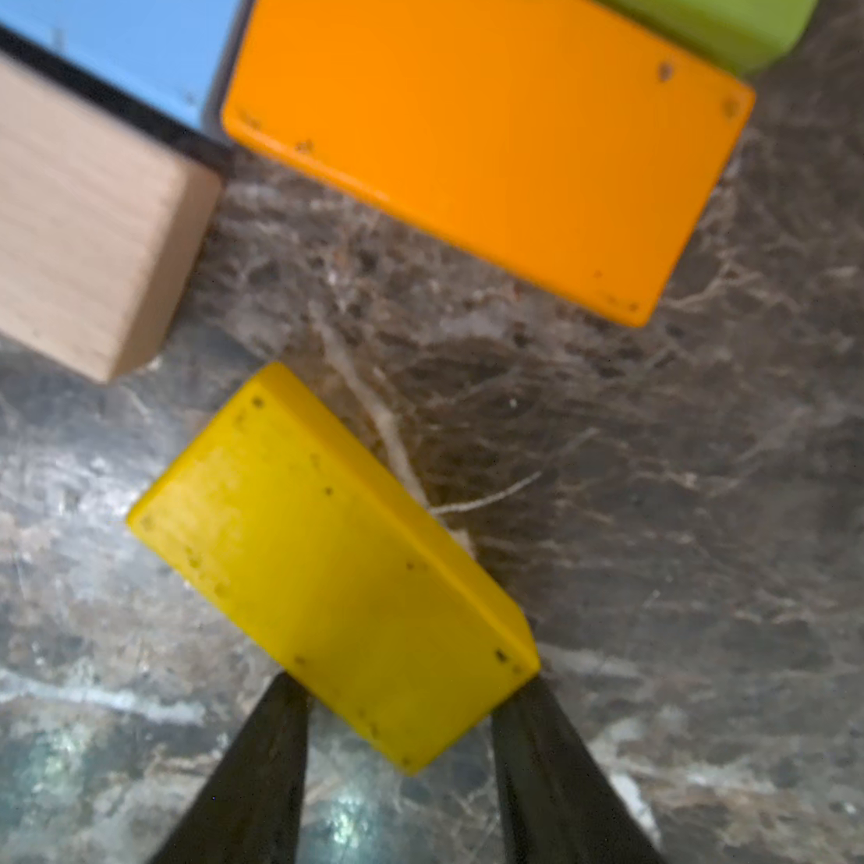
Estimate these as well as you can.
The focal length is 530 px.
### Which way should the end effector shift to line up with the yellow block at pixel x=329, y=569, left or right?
left

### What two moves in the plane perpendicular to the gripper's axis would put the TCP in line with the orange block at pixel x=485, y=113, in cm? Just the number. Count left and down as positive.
[-0.9, -8.8]

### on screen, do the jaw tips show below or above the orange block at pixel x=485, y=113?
below

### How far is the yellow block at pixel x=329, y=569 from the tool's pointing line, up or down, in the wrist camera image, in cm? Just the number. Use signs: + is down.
-3.3

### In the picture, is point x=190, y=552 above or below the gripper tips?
above

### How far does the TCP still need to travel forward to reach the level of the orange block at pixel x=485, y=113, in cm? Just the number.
0.6

